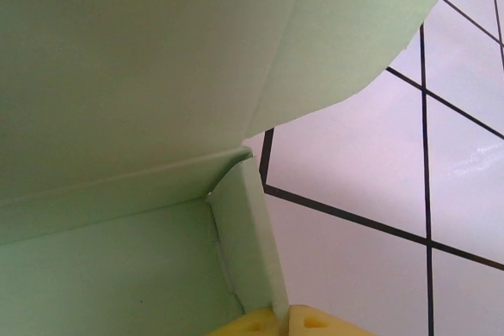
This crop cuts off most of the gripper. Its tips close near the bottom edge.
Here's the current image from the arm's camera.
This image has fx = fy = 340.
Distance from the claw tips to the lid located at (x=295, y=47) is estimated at 3 inches.
